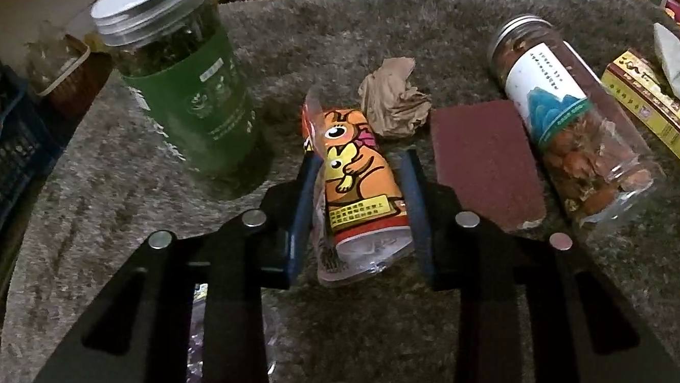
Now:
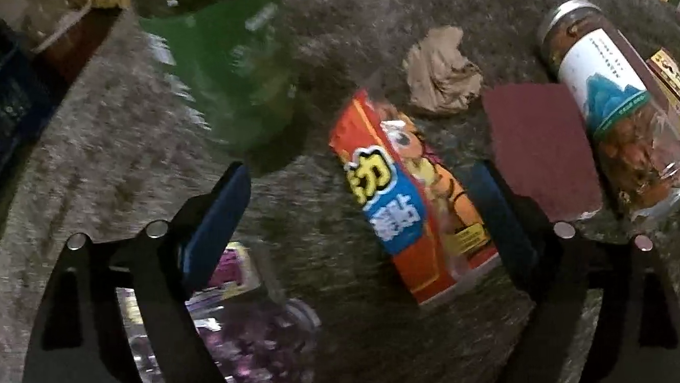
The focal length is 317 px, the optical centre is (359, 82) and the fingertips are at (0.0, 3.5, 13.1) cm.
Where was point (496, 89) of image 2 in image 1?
[443, 111]
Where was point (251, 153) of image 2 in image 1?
[221, 179]
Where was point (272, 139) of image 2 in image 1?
[237, 167]
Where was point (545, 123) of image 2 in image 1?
[487, 139]
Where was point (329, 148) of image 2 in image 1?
[287, 173]
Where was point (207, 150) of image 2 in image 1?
[191, 178]
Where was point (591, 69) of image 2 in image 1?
[531, 84]
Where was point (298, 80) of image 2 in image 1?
[254, 117]
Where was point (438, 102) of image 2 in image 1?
[386, 128]
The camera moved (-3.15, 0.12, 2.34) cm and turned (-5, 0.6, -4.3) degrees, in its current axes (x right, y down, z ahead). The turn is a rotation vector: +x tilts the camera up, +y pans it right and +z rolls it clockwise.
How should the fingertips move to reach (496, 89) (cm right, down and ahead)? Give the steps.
In image 1: (443, 111)
Lens distortion: too large to triangulate
Depth ~ 17.4 cm
Right of the camera ~ 8.1 cm
Down from the camera ~ 0.4 cm
From the fingertips = (right, down, depth) - fingertips = (8.1, 0.4, 17.4) - (0.0, 3.5, 13.1) = (8.1, -3.1, 4.3) cm
Is that point where the fingertips would close? no
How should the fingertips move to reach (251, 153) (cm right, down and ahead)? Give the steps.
In image 1: (221, 179)
Lens distortion: too large to triangulate
Depth ~ 13.7 cm
Right of the camera ~ -5.0 cm
Down from the camera ~ 3.3 cm
From the fingertips = (right, down, depth) - fingertips = (-5.0, 3.3, 13.7) - (0.0, 3.5, 13.1) = (-5.0, -0.2, 0.6) cm
Is that point where the fingertips would close? maybe
